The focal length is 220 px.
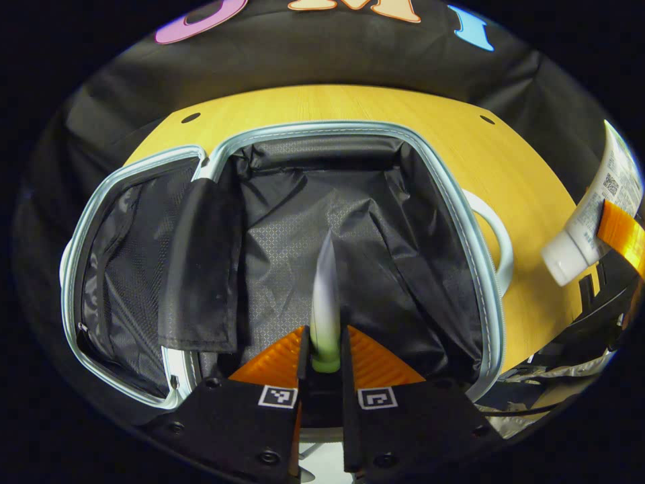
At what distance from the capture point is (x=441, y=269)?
16.8 cm

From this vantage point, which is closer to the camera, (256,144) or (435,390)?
(435,390)

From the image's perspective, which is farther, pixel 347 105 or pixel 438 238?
pixel 347 105

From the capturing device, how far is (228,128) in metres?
0.324

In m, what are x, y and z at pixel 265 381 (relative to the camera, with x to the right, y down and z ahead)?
(-0.025, 0.068, 0.073)

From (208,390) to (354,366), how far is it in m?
0.068

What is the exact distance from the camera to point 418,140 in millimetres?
193

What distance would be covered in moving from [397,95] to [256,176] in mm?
471

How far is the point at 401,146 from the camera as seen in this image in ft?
0.700

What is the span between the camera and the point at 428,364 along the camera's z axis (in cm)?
14.4

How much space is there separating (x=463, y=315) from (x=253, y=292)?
183 millimetres

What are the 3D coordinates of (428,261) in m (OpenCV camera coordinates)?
(0.100, 0.020, 0.185)

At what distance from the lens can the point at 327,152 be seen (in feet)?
0.734

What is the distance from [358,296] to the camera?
0.183 meters

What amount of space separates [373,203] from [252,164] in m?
0.149

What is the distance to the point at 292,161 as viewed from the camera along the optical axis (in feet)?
0.763

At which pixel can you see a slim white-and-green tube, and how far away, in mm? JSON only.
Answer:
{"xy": [325, 303], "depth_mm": 127}

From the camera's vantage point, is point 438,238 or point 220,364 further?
point 438,238
